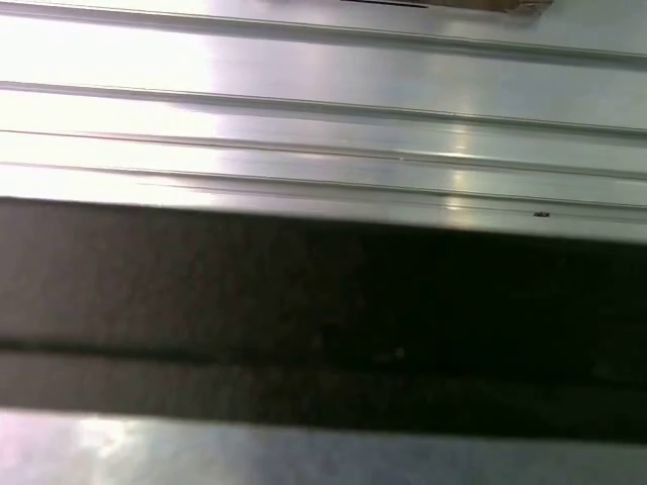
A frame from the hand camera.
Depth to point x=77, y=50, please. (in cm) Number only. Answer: 19.8
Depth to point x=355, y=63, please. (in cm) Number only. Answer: 20.4
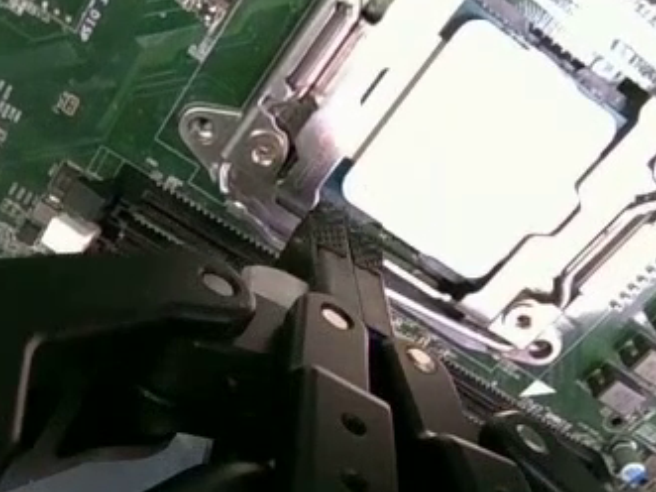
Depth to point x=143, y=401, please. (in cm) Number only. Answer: 10.3
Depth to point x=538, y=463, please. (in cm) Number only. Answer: 11.2
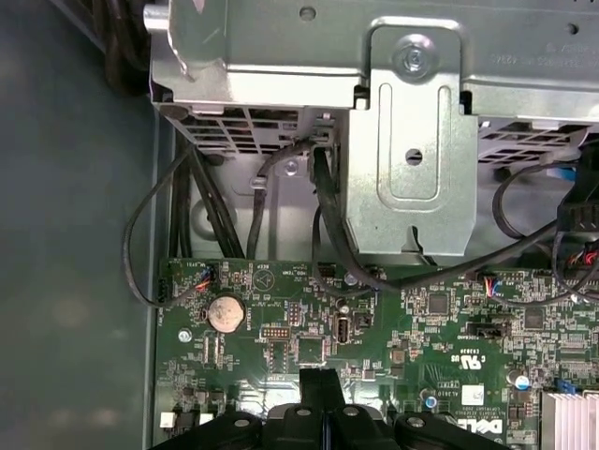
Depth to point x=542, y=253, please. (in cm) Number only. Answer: 22.6
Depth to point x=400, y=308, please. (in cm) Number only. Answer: 21.6
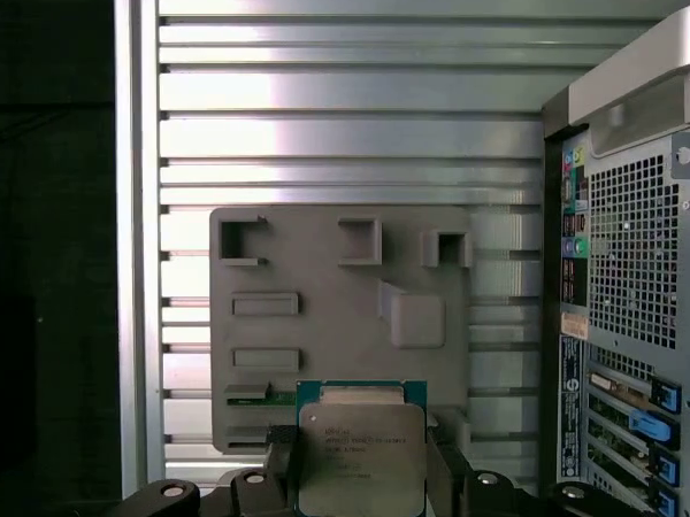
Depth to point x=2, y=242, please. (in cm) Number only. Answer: 118.3
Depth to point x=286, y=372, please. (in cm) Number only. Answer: 38.3
